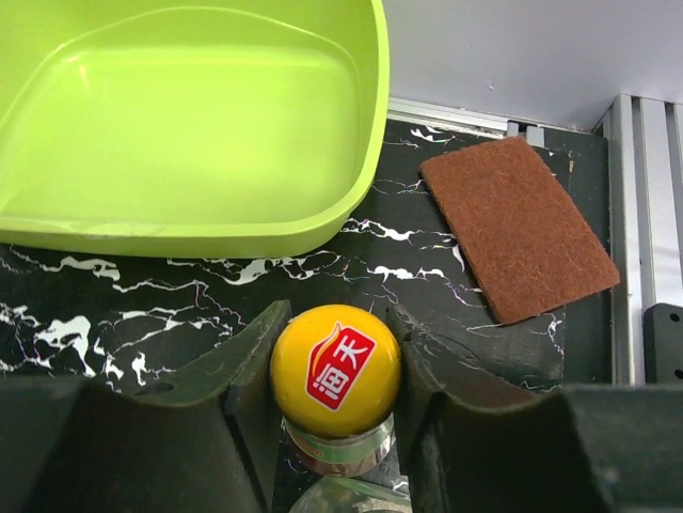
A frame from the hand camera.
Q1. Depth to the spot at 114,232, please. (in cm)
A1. approx. 24.5 cm

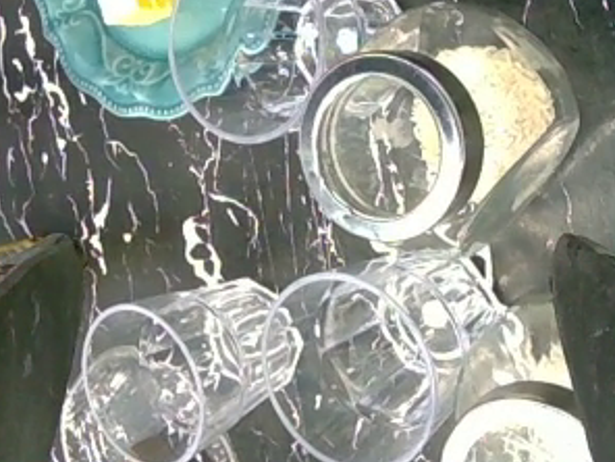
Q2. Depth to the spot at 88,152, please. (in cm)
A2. approx. 53.4 cm

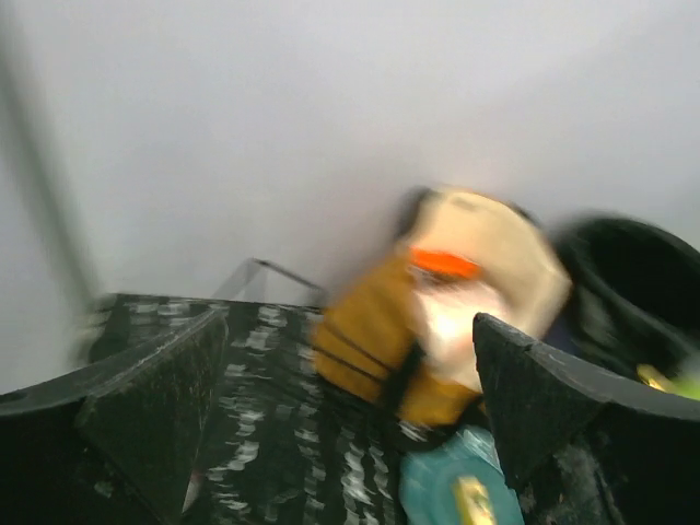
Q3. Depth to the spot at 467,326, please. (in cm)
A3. approx. 55.8 cm

